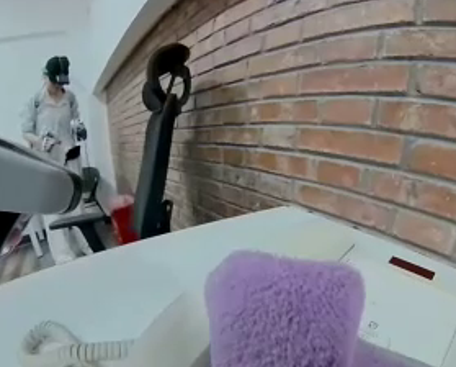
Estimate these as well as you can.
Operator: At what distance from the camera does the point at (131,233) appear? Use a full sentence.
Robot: From the viewpoint of this photo, the point at (131,233) is 1537 mm away.
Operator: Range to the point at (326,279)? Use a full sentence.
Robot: Relative to the camera, the point at (326,279) sits at a depth of 54 mm.
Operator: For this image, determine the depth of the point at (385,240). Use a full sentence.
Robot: From the lens, the point at (385,240) is about 377 mm away.
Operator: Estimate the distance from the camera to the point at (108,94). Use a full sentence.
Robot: From the viewpoint of this photo, the point at (108,94) is 2512 mm away.
